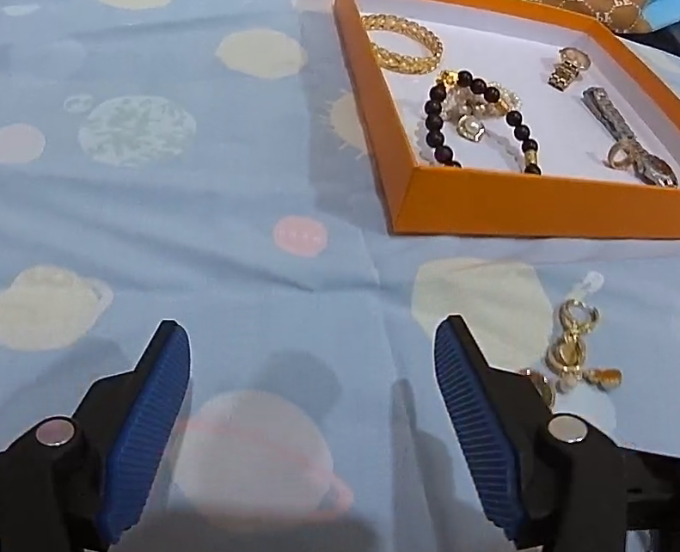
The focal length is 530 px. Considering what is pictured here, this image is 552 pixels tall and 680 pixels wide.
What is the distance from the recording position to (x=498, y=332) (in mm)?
177

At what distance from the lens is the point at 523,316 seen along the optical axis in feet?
0.60

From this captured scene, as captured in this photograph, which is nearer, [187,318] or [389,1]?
[187,318]

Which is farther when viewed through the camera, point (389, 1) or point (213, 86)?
point (389, 1)

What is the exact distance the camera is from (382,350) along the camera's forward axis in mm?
166

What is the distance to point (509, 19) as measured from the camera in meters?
0.34

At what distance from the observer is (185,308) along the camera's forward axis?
0.531 ft

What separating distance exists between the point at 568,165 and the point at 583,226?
5.9cm

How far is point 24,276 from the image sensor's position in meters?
0.15

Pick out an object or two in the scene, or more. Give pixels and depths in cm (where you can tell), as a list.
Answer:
- black bead bracelet [468, 129]
- orange tray [566, 211]: 19.7 cm
- silver clip [627, 138]: 27.1 cm
- gold bangle [401, 43]
- gold ring [566, 64]

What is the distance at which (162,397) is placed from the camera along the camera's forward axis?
0.10 metres

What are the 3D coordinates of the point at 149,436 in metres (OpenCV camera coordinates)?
(-0.035, 0.031, 0.092)

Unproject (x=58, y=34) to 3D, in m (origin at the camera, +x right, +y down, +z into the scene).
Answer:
(-0.159, -0.131, 0.244)

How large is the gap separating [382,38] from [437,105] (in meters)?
0.10

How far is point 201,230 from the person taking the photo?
0.18m

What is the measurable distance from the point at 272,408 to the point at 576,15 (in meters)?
0.36

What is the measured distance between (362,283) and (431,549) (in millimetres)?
91
